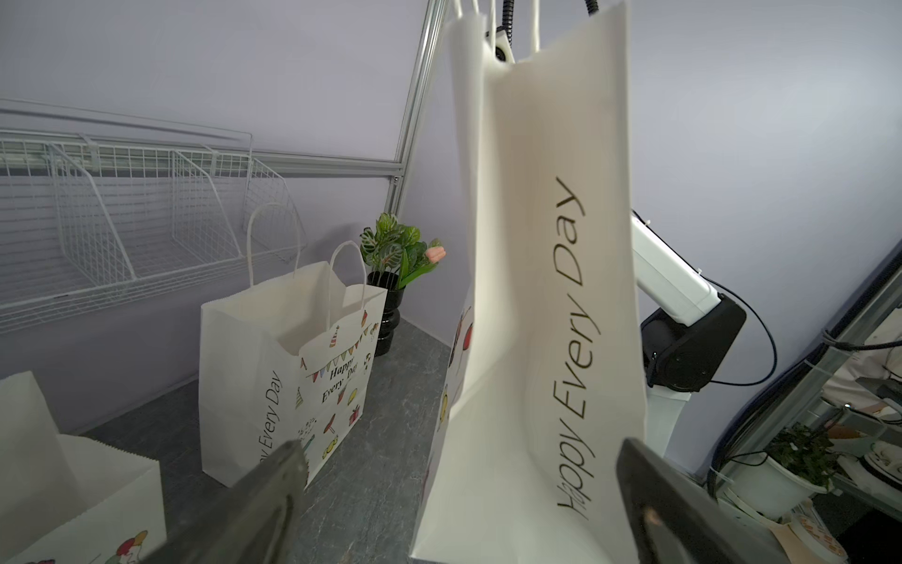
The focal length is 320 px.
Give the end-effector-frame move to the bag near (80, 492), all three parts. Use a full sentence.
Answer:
Expressed in the hand's own frame, the displacement to the bag near (80, 492) is 26.3 cm to the left, 13.7 cm down and 7.2 cm forward.
